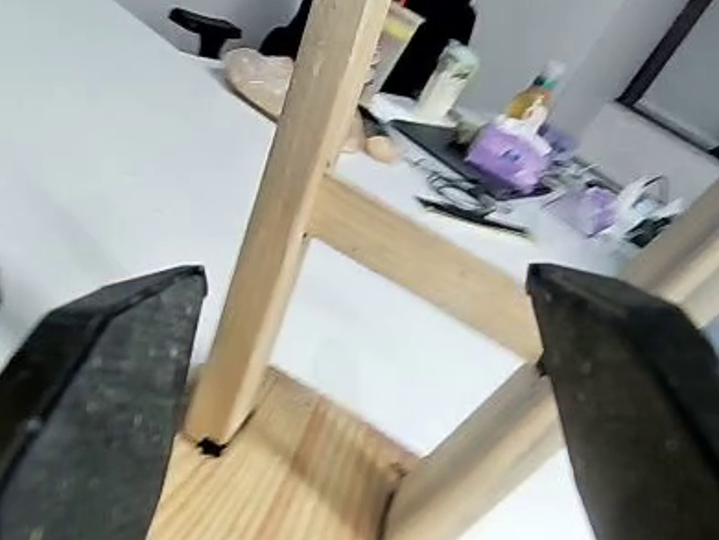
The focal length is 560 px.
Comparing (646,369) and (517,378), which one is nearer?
(646,369)

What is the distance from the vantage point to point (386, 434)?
25.5 cm

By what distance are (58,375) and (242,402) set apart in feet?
0.470

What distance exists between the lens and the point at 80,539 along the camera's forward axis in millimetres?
65

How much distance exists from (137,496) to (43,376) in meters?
0.024

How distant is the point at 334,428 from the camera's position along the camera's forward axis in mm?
243

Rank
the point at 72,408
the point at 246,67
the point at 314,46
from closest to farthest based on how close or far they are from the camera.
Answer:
the point at 72,408 → the point at 314,46 → the point at 246,67

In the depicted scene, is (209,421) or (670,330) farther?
(209,421)

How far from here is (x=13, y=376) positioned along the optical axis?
0.065 metres

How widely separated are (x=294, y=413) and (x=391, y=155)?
0.426 m

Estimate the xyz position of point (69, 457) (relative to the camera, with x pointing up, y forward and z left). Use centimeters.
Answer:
(-2.0, 6.2, 3.1)

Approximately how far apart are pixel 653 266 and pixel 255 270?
12.2 centimetres

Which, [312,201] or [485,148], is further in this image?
[485,148]

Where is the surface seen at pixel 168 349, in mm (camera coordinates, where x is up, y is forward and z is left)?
(-12, 88, 29)

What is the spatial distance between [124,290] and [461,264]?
107 mm

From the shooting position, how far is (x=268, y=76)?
60.0cm

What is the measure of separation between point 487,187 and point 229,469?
23.00 inches

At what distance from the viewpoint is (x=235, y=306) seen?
7.38 inches

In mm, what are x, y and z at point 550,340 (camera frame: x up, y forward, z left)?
(-12, 92, -32)

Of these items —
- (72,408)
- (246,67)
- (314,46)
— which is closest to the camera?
(72,408)

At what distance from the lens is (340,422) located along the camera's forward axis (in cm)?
24.7

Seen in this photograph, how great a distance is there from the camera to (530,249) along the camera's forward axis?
0.597 metres

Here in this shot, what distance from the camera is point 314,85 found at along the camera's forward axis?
0.156m
